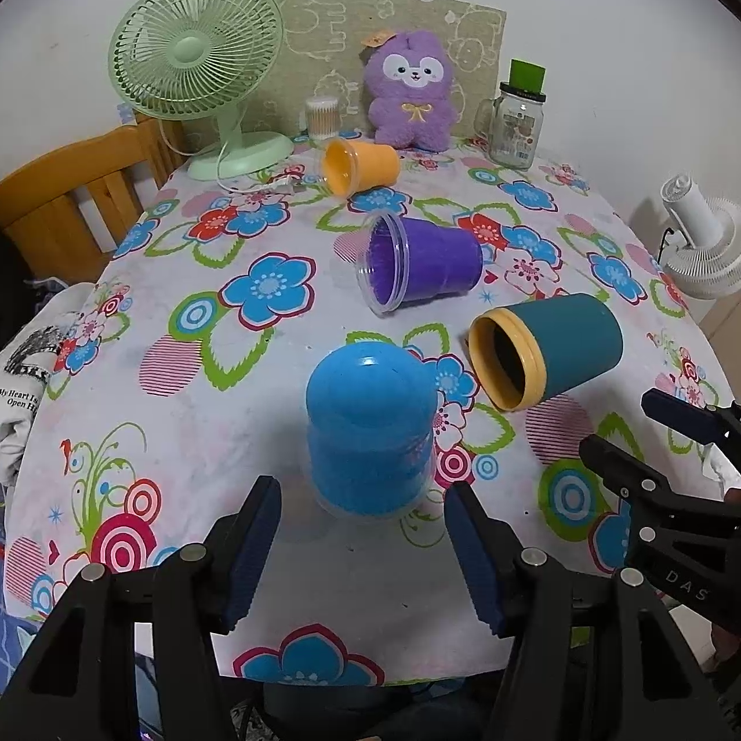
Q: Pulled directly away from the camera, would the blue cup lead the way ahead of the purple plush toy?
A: No.
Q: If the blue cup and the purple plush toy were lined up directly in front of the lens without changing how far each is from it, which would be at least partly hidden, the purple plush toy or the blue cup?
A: The purple plush toy.
